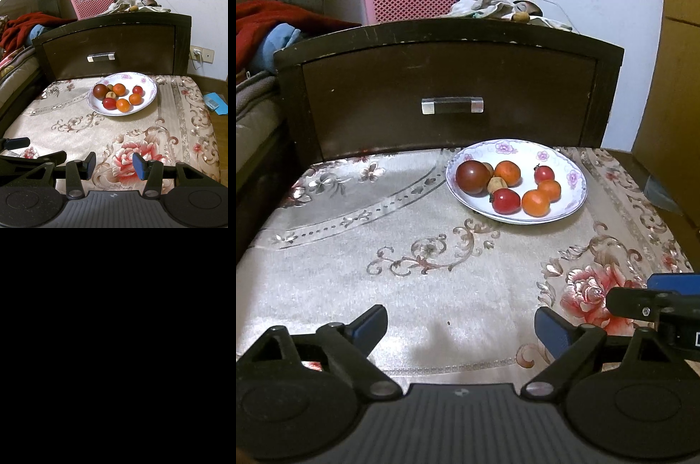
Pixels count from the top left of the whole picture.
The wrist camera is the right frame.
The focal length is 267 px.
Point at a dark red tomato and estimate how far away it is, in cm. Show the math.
Position in the image: (473, 176)
Endpoints: (456, 169), (486, 184)
Size in the image = sqrt((486 - 456)^2 + (184 - 169)^2) = 34 px
True size: about 4.0 cm
Depth = focal length * true size / size in the image = 267 * 4.0 / 34 = 31.4 cm
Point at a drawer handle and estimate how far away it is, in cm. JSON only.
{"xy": [453, 105], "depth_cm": 34.0}
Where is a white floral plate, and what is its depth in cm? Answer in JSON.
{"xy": [571, 208], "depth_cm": 28.2}
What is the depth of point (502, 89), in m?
0.339
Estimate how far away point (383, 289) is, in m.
0.251
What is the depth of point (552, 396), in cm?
5.6
